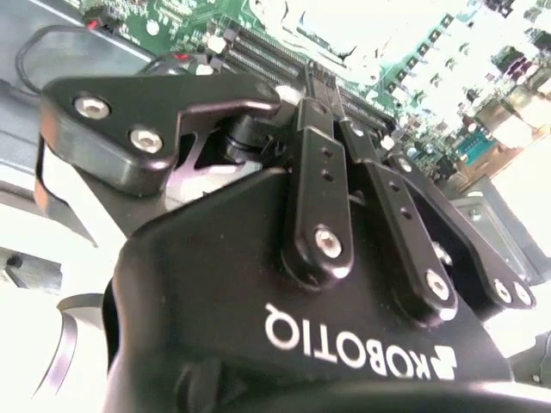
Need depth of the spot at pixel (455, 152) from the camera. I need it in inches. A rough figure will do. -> It's 11 inches away.
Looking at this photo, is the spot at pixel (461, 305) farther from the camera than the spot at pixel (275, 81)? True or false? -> False.
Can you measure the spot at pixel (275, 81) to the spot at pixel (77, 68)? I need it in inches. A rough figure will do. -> roughly 5 inches
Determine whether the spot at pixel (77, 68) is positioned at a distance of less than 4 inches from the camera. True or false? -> False.
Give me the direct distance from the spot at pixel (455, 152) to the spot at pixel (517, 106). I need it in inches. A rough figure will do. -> Straight line: 2 inches.
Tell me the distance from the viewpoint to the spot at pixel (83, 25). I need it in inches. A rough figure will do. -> Maybe 8 inches.
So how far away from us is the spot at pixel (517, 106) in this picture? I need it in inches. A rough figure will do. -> 10 inches.
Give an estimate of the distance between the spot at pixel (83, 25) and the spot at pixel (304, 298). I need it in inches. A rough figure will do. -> I get 9 inches.
